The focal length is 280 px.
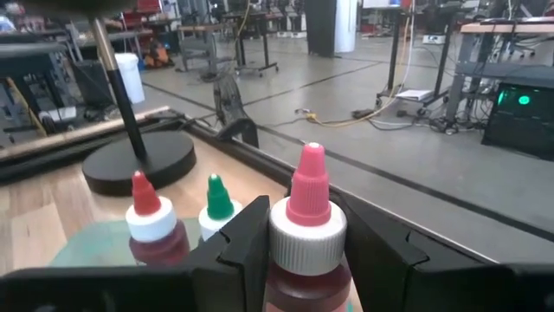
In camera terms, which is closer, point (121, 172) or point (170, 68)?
point (121, 172)

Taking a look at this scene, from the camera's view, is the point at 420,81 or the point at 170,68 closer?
the point at 420,81

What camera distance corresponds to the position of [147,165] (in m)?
0.380

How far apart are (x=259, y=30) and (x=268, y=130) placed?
311.2 centimetres

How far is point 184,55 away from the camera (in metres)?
4.915

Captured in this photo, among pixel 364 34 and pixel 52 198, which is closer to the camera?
pixel 52 198

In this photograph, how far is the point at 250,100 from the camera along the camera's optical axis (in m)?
3.622

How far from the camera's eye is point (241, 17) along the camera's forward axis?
15.239 feet

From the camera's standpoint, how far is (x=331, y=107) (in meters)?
3.212

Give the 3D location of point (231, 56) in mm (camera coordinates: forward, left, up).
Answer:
(4867, 803, 1746)

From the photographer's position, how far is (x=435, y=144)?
2269mm

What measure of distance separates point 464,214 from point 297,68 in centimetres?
387.7

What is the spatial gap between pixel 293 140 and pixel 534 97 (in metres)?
1.749

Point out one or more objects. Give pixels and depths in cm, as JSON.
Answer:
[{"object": "pink-capped bottle", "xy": [306, 227], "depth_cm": 8.9}]

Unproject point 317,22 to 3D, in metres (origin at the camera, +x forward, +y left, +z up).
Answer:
(5.181, -0.729, 2.504)

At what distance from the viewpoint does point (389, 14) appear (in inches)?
111.97

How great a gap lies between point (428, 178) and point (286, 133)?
1274 mm

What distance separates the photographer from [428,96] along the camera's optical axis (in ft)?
9.518
